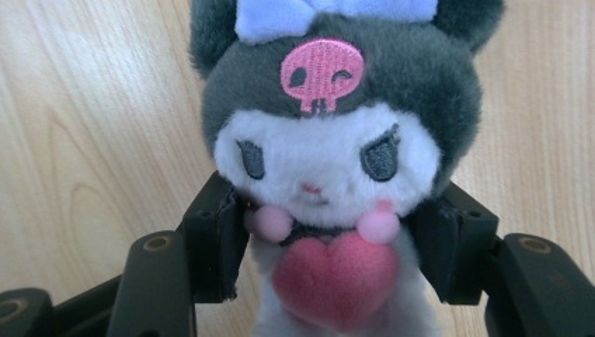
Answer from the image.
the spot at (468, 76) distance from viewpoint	6.4 centimeters.
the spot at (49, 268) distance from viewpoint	13.4 centimeters.
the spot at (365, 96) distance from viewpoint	6.4 centimeters.
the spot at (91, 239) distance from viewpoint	13.1 centimeters.
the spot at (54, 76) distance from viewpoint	12.0 centimeters.
